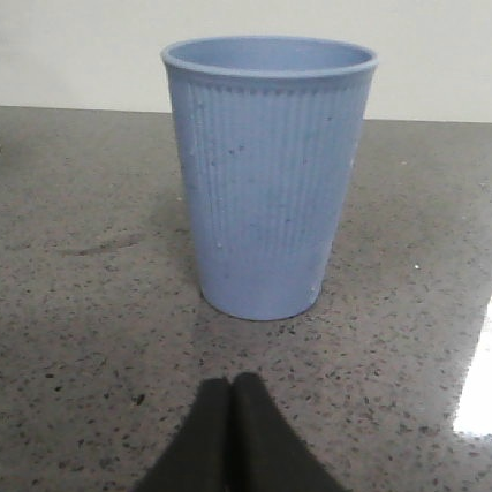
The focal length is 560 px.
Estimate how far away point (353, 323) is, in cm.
25.0
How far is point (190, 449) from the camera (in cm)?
8.4
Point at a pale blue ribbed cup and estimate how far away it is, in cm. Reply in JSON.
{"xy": [266, 173], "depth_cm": 20.5}
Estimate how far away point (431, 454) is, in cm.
18.7
